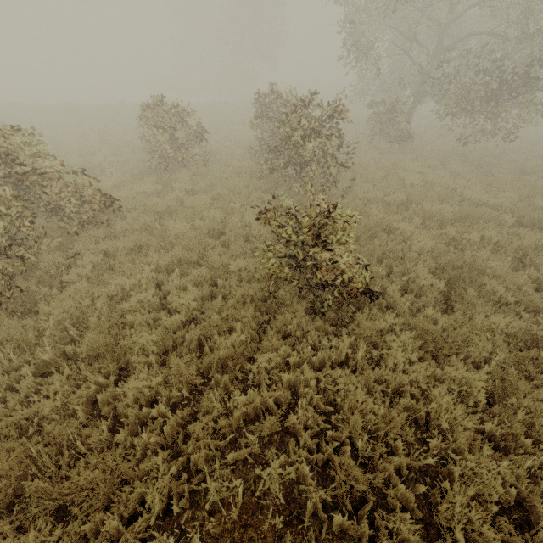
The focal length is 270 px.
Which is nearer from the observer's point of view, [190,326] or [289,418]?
[289,418]

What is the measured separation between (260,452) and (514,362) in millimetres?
4123

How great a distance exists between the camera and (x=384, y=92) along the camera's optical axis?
59.3ft

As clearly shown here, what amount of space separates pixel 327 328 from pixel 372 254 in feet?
8.81

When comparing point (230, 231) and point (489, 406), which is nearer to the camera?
point (489, 406)

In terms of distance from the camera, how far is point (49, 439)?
10.2 feet

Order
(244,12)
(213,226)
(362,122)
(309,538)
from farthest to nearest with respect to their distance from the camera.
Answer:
1. (244,12)
2. (362,122)
3. (213,226)
4. (309,538)

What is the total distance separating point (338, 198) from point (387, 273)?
13.8 feet

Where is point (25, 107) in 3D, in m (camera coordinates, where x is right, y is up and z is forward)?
(-19.31, 12.91, 21.34)

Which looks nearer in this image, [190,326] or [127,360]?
[127,360]

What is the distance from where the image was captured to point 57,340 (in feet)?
13.9

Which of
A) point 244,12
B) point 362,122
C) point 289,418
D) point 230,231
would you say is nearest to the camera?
point 289,418

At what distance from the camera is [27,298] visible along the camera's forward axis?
4.93 meters

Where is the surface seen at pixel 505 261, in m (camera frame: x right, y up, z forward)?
(5.62, 0.23, 6.53)

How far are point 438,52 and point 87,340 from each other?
1940cm

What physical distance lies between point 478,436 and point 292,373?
2.38 m

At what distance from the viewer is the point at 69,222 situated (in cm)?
616

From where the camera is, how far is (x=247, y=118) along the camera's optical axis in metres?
19.3

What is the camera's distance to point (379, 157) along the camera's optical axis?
1308 cm

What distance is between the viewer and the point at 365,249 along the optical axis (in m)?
6.41

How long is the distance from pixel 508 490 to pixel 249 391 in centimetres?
317

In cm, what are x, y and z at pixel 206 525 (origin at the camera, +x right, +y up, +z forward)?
(-69, -269, 287)
